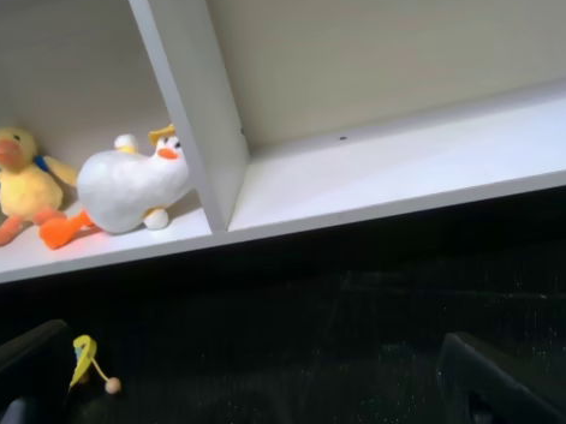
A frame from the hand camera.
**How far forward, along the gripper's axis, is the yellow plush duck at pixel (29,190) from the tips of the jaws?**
Approximately 31.4 cm.

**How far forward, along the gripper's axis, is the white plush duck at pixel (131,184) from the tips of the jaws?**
Approximately 23.6 cm.

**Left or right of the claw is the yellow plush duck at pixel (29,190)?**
Left, no doubt.

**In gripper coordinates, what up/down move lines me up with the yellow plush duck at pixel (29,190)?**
In the end effector's frame, the vertical correction needed to align with the yellow plush duck at pixel (29,190) is 11.0 cm down.

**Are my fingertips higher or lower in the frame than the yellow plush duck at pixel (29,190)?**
The fingertips are lower in the frame.

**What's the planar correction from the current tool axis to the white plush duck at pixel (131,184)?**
In gripper coordinates, pointing the fingers straight at the white plush duck at pixel (131,184) calls for a shift of 11.7 cm to the left and 6.7 cm down.

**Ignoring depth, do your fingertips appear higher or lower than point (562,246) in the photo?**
In the photo, the fingertips appear lower than point (562,246).

